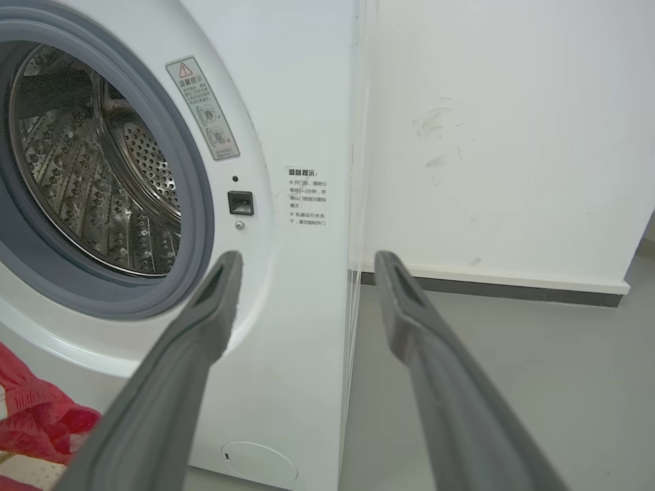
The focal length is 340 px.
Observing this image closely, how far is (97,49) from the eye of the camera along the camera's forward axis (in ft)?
0.83

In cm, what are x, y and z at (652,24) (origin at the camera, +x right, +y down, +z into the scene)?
(62.4, -42.3, 63.6)

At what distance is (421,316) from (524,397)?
761mm

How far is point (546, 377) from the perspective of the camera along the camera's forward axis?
0.73 metres

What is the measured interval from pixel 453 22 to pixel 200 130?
673mm

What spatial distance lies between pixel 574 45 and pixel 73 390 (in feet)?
3.60

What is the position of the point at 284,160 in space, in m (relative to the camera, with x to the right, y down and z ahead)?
(-0.033, -0.066, 0.257)

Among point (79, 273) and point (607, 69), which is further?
point (607, 69)

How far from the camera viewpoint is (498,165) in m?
0.81

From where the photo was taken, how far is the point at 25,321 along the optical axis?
0.44m

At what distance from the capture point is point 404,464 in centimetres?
56.8

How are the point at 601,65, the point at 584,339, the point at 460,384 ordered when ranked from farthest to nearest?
the point at 584,339
the point at 601,65
the point at 460,384

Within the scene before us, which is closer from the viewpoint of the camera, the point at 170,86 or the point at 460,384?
the point at 460,384

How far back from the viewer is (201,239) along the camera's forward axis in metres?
0.33

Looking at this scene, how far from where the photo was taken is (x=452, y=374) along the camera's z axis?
7.2cm

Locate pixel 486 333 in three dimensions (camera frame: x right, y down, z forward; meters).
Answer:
(0.388, 0.216, 0.846)

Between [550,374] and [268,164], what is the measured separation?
784 mm

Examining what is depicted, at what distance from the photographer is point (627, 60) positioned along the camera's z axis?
0.67 meters

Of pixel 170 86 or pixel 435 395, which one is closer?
pixel 435 395

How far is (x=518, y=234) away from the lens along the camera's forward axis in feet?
2.89

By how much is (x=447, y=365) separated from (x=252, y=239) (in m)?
0.27

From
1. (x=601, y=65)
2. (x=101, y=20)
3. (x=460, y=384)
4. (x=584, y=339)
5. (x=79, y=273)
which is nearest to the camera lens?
(x=460, y=384)

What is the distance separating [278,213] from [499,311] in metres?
0.83
